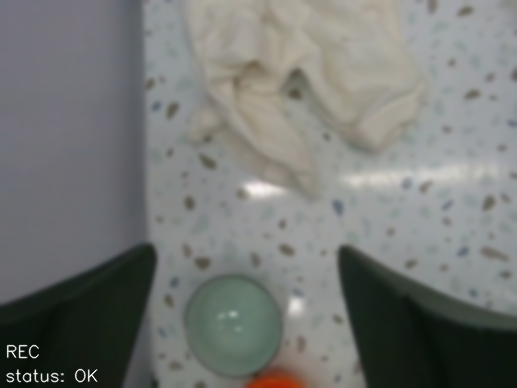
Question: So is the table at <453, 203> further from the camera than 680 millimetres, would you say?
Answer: No

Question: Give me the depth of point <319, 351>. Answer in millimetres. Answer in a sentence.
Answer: From the lens, point <319, 351> is about 392 millimetres away.

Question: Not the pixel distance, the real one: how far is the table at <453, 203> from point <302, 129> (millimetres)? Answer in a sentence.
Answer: The distance from the table at <453, 203> to point <302, 129> is 207 millimetres.

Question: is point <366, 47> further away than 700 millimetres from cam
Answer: No

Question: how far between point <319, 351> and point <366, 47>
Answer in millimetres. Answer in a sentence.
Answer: The direct distance between point <319, 351> and point <366, 47> works out to 373 millimetres.

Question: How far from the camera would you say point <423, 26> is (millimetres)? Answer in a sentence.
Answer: The z-distance from the camera to point <423, 26> is 398 millimetres.

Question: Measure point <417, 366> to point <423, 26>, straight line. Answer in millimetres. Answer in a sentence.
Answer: The distance from point <417, 366> to point <423, 26> is 447 millimetres.

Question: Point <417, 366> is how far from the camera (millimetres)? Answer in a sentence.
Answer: Looking through the camera, point <417, 366> is about 74 millimetres away.

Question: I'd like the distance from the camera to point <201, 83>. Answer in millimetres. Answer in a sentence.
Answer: The camera sees point <201, 83> at a depth of 429 millimetres.

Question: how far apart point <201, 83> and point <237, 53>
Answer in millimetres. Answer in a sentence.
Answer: Point <201, 83> and point <237, 53> sit about 97 millimetres from each other.

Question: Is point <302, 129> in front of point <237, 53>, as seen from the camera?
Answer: No

